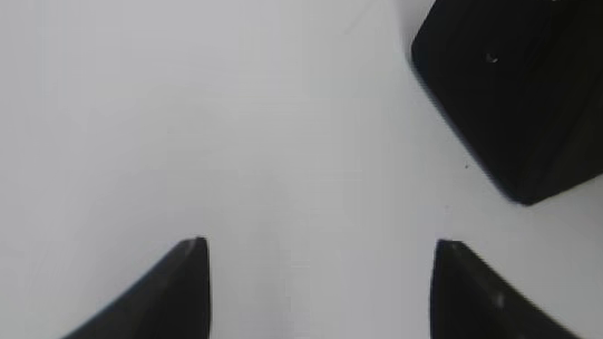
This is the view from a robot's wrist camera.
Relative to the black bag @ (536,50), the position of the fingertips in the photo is lower.
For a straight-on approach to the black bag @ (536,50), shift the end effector 132 millimeters right and 3 millimeters up.
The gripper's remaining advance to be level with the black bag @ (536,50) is 229 millimeters.
